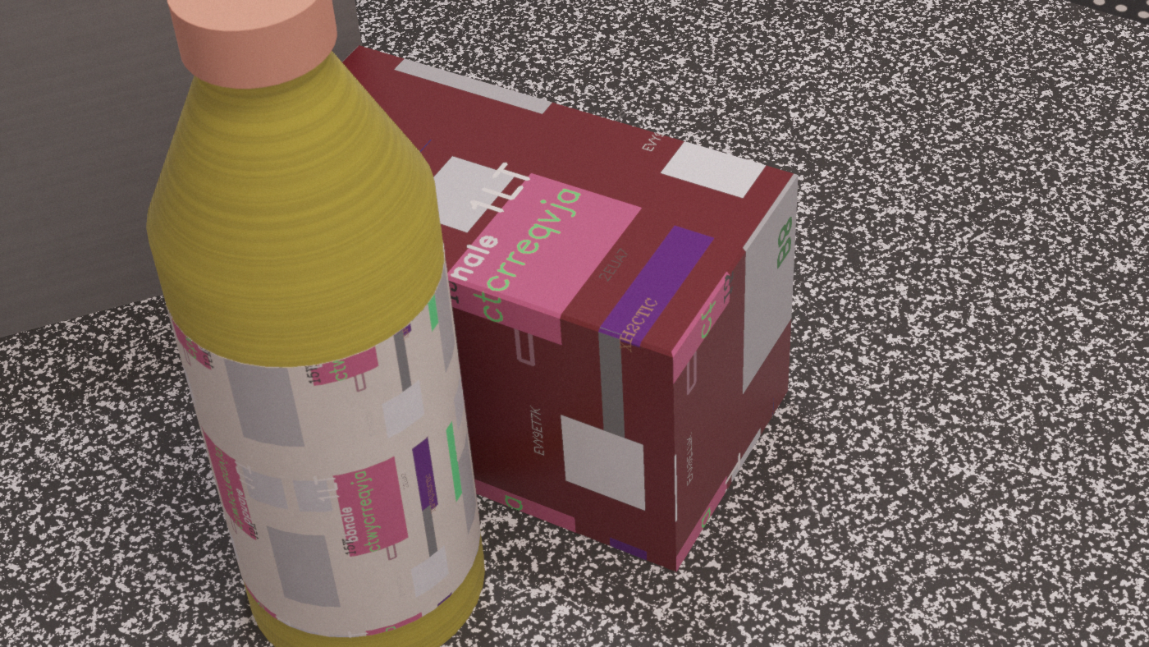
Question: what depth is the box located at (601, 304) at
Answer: 425 mm

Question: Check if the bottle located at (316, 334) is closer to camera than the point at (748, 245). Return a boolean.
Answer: true

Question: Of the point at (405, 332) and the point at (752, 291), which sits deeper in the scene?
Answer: the point at (752, 291)

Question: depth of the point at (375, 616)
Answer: 435 mm

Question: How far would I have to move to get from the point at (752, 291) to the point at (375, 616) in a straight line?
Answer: 118 mm

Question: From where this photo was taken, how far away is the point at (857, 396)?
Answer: 507 mm

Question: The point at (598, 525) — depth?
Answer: 470 mm

